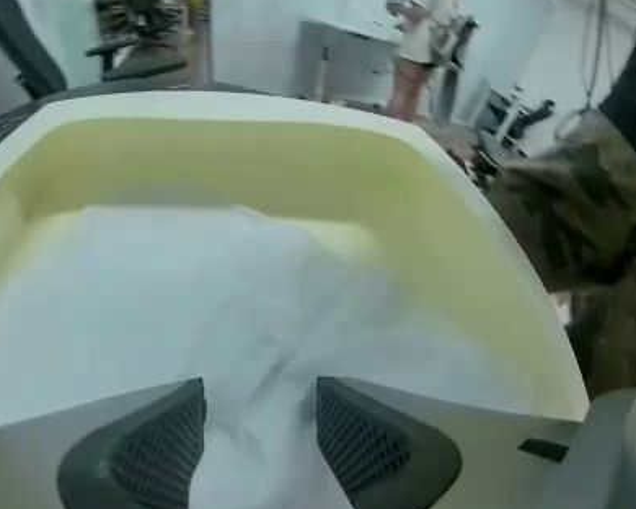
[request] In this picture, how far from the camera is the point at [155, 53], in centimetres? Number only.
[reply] 263.3
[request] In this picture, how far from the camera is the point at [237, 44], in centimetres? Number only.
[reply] 178.1
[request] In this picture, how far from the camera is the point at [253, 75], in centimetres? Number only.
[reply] 211.0
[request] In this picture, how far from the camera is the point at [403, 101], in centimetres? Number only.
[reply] 232.9
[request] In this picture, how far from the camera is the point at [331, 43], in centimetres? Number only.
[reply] 211.2
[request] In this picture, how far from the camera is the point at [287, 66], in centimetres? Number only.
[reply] 217.3
